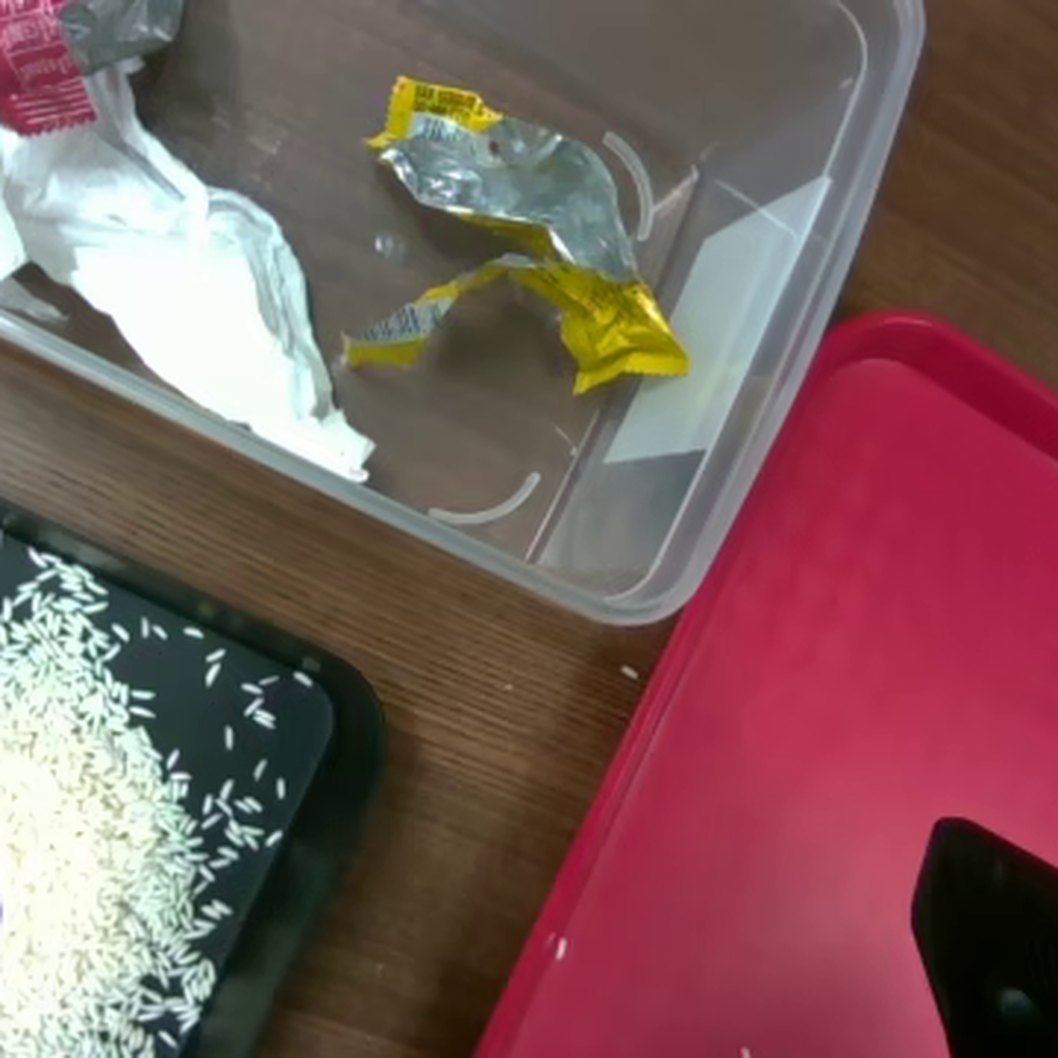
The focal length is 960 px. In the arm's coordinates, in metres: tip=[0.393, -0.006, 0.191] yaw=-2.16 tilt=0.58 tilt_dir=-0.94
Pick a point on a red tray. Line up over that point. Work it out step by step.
Red tray: pixel (1000, 642)
Where the gripper would land: (314, 698)
Offset right in the image ≈ 0.247 m
Offset up in the image ≈ 0.017 m
Image right, in the arm's axes = (cos(yaw), sin(yaw)) = (cos(-2.16), sin(-2.16)) = (-0.556, -0.831)
Image up, in the arm's axes = (-sin(yaw), cos(yaw)) = (0.831, -0.556)
Move = offset right · image right + offset up · image up = 0.247 · (-0.556, -0.831) + 0.017 · (0.831, -0.556) = (-0.123, -0.215) m
New position = tip + move = (0.393, -0.006) + (-0.123, -0.215) = (0.270, -0.221) m
Distance to move = √((-0.123)² + (-0.215)²) = 0.248 m
Already lined up (within 0.02 m)? 0.248 ≥ 0.02, so no
